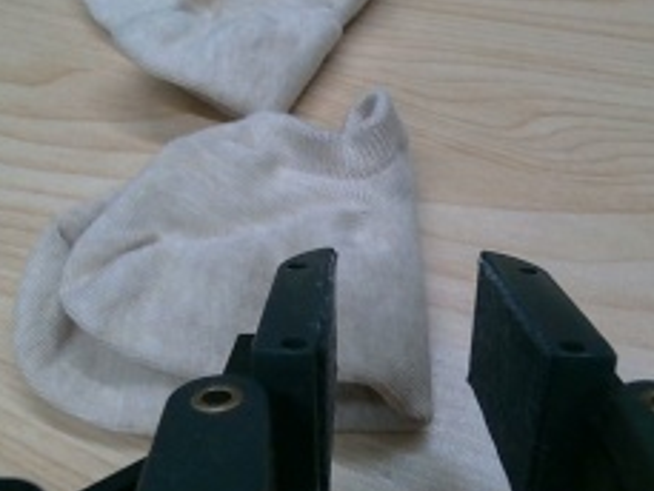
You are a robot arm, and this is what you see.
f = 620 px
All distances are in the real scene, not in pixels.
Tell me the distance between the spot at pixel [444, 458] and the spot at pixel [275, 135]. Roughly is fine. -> Roughly 84 mm in a straight line.
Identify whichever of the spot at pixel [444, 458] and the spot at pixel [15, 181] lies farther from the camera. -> That would be the spot at pixel [15, 181].
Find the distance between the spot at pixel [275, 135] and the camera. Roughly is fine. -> About 153 mm from the camera.
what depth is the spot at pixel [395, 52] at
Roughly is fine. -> About 207 mm.
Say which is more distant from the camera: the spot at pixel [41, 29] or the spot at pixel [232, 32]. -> My answer is the spot at pixel [41, 29].
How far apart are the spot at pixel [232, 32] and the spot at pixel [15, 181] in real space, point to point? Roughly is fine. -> About 75 mm apart.
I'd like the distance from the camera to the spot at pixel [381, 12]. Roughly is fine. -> Roughly 222 mm from the viewpoint.
